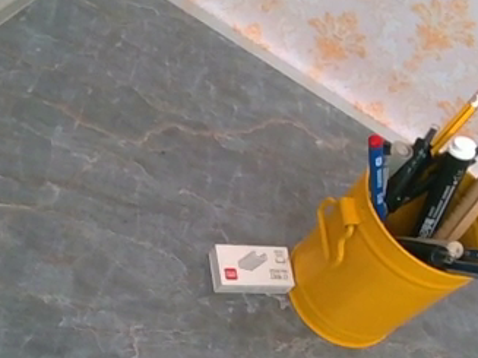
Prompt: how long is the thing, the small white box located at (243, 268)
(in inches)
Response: 2.3

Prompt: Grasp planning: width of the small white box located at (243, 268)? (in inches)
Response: 1.3

